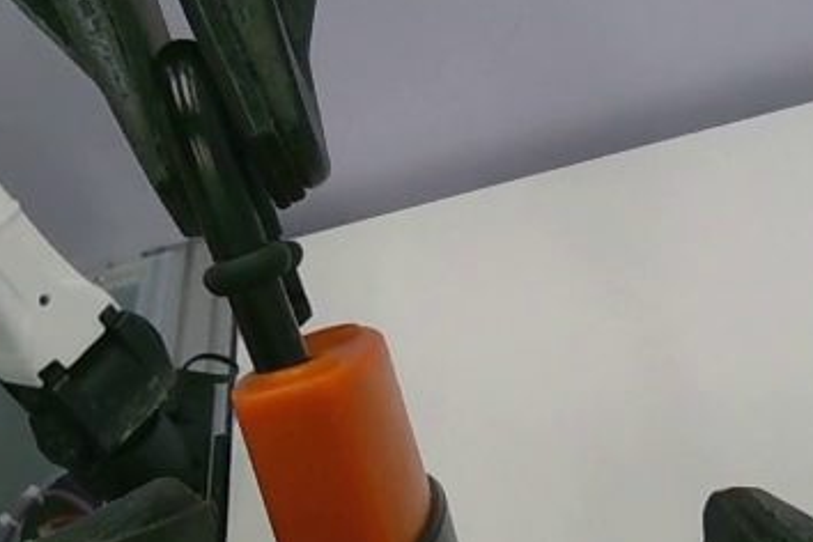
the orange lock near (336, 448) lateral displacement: Left: 13 millimetres.
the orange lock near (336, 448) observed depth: 102 millimetres.
